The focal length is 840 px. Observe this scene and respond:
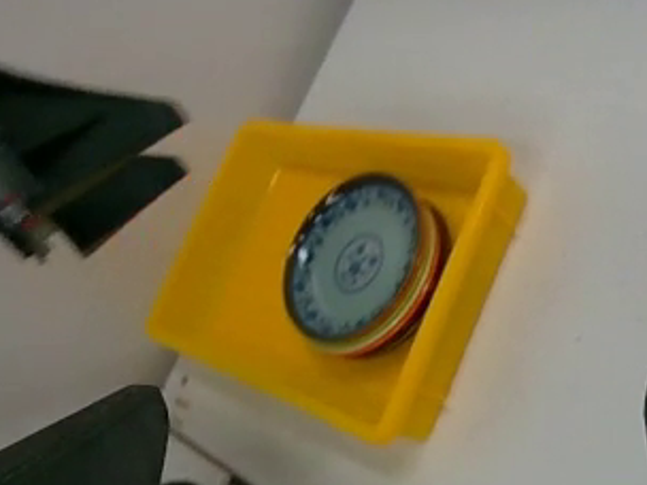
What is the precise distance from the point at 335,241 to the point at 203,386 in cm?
23.2

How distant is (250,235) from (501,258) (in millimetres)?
334

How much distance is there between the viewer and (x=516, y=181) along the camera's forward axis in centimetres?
67.8

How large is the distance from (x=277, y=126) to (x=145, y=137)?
435 millimetres

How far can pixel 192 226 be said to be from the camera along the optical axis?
879 millimetres

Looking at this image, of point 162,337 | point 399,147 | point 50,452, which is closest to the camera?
point 50,452

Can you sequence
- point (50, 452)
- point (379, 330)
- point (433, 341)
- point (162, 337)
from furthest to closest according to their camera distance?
point (162, 337)
point (379, 330)
point (433, 341)
point (50, 452)

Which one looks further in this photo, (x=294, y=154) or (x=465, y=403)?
(x=294, y=154)

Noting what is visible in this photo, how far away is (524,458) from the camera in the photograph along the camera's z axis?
0.565 m

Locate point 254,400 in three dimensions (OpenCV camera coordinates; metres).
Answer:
(-0.063, 0.149, 0.794)

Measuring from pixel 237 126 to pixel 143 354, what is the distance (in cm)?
26.7

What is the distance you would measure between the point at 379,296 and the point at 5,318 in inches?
15.22

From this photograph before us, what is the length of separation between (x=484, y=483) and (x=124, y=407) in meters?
0.490

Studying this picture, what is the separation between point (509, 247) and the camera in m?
0.652

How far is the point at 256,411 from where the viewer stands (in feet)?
2.579

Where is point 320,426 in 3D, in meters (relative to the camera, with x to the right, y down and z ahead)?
(-0.002, 0.158, 0.719)

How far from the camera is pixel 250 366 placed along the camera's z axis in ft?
2.401

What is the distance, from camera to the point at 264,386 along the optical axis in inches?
27.55

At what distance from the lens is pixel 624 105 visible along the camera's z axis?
2.069 feet

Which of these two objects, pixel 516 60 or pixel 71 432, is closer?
pixel 71 432

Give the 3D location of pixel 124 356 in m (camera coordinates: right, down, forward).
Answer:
(-0.207, 0.121, 0.913)

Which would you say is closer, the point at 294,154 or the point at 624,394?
the point at 624,394

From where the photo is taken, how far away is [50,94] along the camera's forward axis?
402 mm
